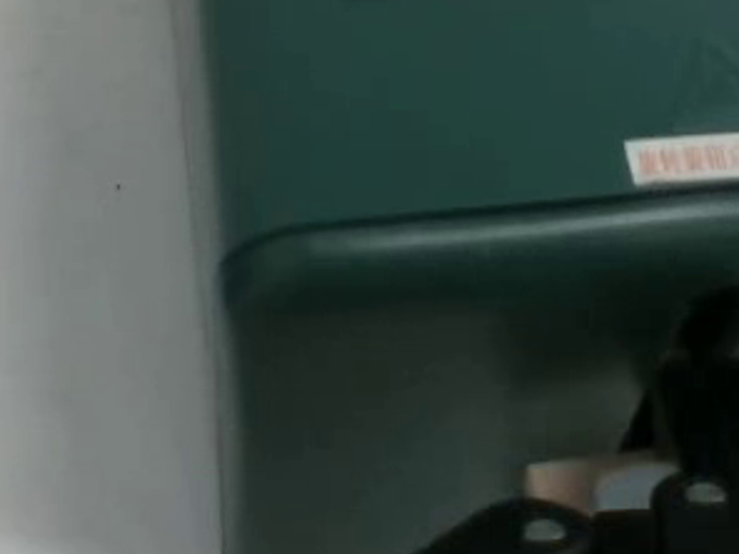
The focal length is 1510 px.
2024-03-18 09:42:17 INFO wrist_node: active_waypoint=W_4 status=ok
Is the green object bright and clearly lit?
No, it is dark and dimly lit.

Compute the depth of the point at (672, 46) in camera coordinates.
7.5 inches.

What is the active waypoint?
W_4

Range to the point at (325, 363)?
7.6 inches.

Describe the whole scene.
A dark green, smooth object with a rounded, shiny edge fills most of the view, with a white label bearing red characters at the right. A plain pale grey surface runs down the left side. Black gripper parts and a small pale tan piece appear at the lower right, and the image is dim and blurry.

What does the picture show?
It shows a close-up of a dark green object with a rounded edge beside a pale grey surface, with black gripper parts at the lower right.

